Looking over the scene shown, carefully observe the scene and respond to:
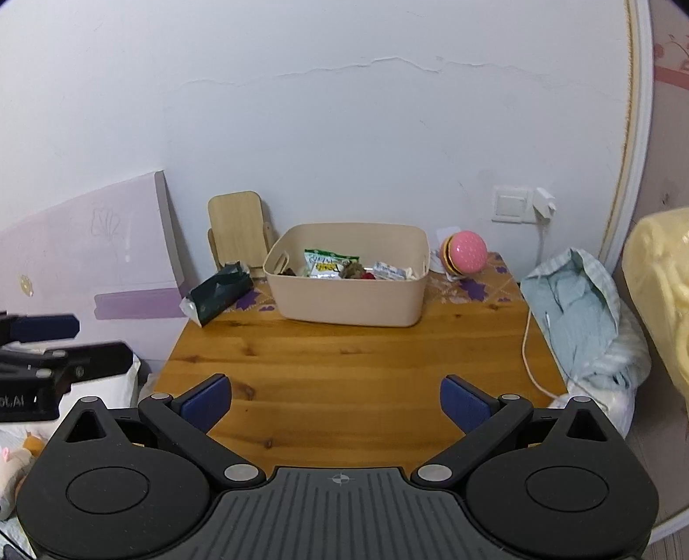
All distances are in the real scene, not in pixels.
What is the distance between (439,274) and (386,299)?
229 mm

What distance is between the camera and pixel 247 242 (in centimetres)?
72.9

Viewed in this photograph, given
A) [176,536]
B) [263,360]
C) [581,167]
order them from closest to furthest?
[176,536], [263,360], [581,167]

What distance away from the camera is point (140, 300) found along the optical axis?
758 millimetres

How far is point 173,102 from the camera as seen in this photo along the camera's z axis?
1.914 ft

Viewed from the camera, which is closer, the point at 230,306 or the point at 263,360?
the point at 263,360

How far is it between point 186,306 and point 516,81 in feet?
2.713

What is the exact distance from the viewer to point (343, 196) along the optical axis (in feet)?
2.332

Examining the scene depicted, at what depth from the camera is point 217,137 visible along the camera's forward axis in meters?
0.637

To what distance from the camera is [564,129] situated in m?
0.556

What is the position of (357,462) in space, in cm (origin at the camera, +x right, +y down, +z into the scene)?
(1.7, 23.8, 38.2)

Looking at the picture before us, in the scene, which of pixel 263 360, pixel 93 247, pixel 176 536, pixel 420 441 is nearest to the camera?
pixel 176 536

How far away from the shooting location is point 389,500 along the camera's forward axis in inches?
1.88

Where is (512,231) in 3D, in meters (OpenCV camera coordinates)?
(0.408, -0.124, 0.722)

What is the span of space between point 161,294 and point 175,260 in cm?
9.8

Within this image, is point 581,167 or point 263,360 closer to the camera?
point 263,360

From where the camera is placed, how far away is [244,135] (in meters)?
0.637

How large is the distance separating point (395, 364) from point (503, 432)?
464 mm

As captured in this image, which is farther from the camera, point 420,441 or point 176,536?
point 420,441

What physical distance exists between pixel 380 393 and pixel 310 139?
0.509 metres

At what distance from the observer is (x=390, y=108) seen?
590 millimetres

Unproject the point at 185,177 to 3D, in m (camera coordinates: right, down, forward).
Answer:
(-0.376, -0.250, 0.690)

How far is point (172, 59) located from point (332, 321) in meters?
0.668
